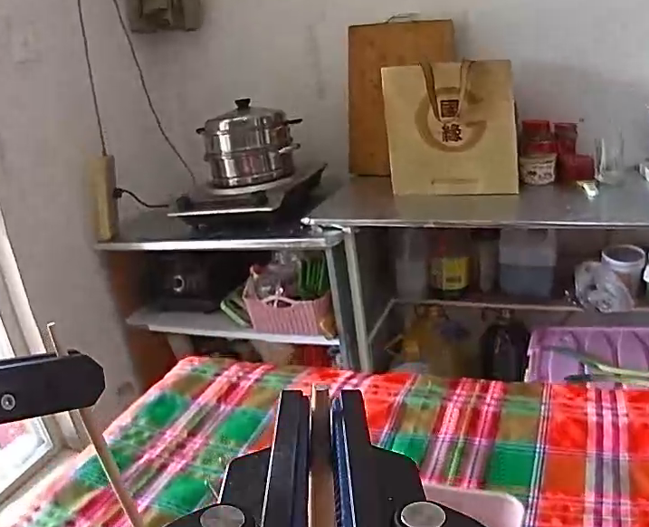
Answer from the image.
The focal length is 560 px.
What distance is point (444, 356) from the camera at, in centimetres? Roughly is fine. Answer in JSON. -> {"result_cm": 158}
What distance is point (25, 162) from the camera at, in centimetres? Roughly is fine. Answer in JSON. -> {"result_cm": 126}
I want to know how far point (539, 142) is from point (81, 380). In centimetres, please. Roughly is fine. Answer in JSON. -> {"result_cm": 142}
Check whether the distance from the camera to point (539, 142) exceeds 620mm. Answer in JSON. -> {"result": true}
